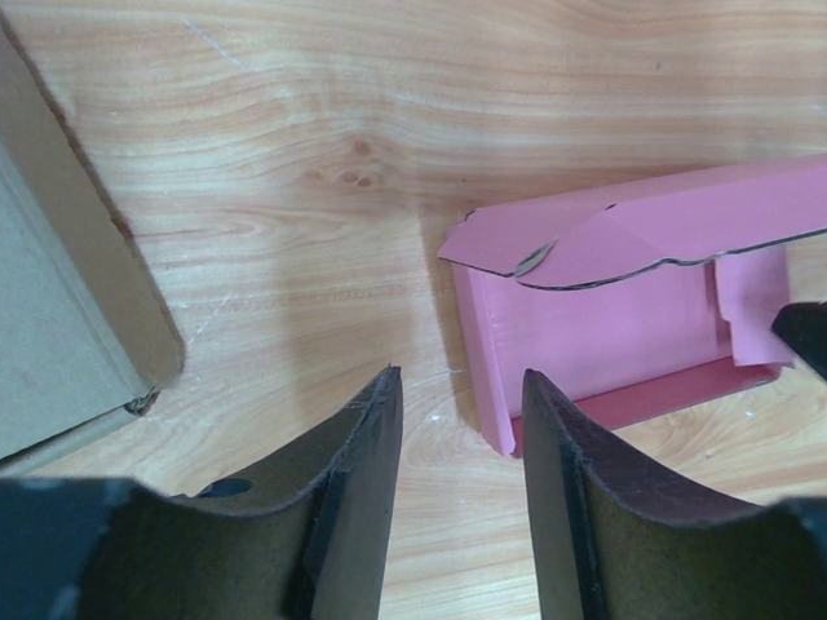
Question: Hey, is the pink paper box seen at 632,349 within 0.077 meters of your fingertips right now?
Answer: no

